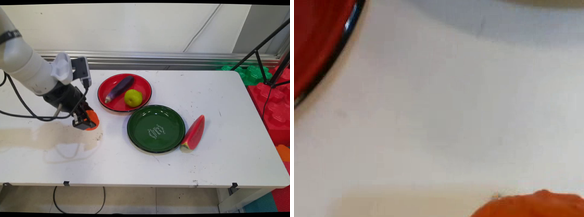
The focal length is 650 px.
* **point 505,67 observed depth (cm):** 33.1
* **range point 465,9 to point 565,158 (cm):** 9.1
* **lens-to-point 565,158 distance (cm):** 32.1
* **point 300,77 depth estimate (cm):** 31.9
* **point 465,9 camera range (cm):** 33.8
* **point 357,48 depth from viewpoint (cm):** 34.1
